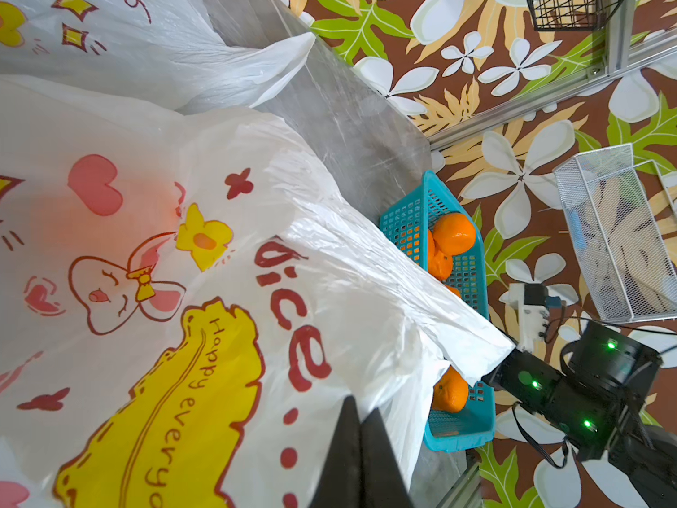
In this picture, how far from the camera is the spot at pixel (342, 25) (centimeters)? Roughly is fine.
Its depth is about 48 centimeters.
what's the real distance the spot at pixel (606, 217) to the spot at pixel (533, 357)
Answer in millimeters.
Straight line: 374 millimeters.
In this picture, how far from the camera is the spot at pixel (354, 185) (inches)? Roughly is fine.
Approximately 19 inches.
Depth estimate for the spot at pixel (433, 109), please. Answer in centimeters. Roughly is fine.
Roughly 69 centimeters from the viewpoint.
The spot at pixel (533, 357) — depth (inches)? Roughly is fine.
The camera is 15 inches from the spot at pixel (533, 357).
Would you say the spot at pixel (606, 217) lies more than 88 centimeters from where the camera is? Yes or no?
no
